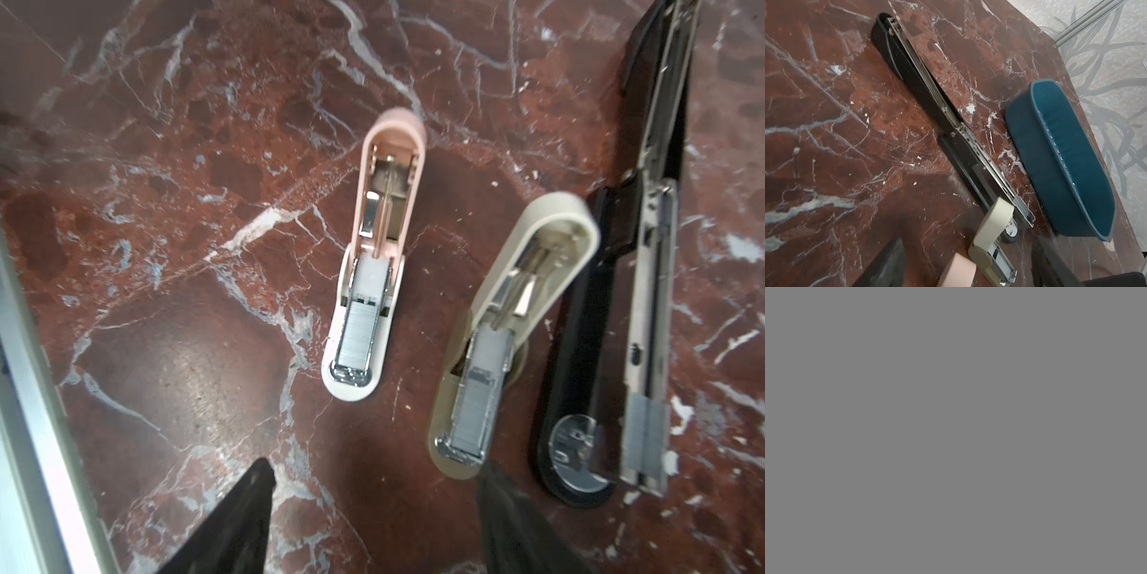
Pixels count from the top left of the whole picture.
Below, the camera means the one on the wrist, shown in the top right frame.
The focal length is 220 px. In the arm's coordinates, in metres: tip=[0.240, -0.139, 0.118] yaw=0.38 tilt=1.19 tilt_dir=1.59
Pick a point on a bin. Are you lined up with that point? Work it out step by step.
Bin: at (1037, 146)
Spot straight below the gripper: (867, 264)
Error right in the image ≈ 0.198 m
Error up in the image ≈ 0.142 m
Image right, in the arm's axes = (cos(yaw), sin(yaw)) = (cos(0.38), sin(0.38)) = (0.929, 0.371)
Image up, in the arm's axes = (-sin(yaw), cos(yaw)) = (-0.371, 0.929)
Move = error right · image right + error up · image up = 0.198 · (0.929, 0.371) + 0.142 · (-0.371, 0.929) = (0.131, 0.205) m
Goal = tip + move = (0.240, -0.139) + (0.131, 0.205) = (0.371, 0.066) m
Distance to move = √(0.131² + 0.205²) = 0.243 m
Lined up (within 0.02 m)? 0.243 ≥ 0.02, so no
